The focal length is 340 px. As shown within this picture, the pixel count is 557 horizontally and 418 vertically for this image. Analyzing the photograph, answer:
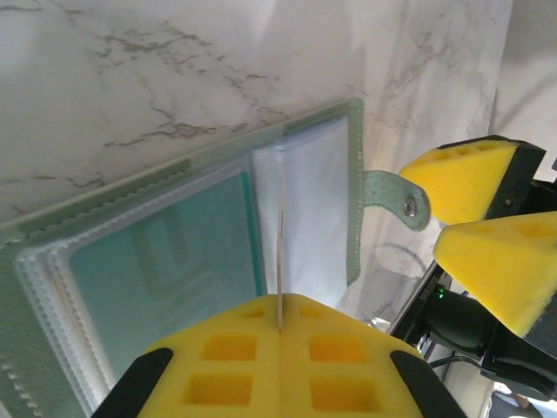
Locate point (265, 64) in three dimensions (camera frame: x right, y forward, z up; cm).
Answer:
(-0.4, 11.5, 4.8)

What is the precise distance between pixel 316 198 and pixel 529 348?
30.4 cm

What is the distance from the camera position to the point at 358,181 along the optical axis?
0.180 metres

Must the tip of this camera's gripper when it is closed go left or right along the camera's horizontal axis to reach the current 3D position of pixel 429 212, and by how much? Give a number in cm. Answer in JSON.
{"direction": "right", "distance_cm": 7.0}

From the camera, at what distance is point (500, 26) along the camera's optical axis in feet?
1.298

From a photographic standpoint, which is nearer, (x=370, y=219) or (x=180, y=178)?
(x=180, y=178)

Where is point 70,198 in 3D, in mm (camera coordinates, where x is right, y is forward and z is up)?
(-47, 77, 2)

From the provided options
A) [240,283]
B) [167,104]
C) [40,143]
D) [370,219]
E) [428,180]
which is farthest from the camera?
[370,219]

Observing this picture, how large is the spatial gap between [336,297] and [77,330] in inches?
5.06

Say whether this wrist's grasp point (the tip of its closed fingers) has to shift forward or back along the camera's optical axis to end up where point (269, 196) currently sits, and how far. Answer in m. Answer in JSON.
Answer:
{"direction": "forward", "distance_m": 0.025}

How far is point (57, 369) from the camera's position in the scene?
0.260 ft

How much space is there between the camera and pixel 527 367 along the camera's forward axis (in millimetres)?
308

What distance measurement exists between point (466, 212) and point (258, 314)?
0.160 m

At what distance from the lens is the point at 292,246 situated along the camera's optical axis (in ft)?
0.434

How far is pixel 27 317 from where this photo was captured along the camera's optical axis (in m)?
0.075

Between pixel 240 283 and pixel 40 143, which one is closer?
pixel 40 143

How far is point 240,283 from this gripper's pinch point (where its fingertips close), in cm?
2.6

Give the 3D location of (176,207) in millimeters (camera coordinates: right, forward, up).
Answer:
(-27, 92, 0)

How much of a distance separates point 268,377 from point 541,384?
36.5 cm

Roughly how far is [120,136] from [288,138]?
0.195 ft

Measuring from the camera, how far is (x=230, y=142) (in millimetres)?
111

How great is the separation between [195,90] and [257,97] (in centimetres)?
2.6

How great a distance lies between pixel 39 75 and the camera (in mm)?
67

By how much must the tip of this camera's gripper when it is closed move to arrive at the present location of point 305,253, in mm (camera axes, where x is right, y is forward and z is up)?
(10, 46, 11)

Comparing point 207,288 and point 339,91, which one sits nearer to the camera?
point 207,288

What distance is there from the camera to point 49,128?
0.071 metres

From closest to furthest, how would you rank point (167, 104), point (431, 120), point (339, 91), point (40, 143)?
point (40, 143) < point (167, 104) < point (339, 91) < point (431, 120)
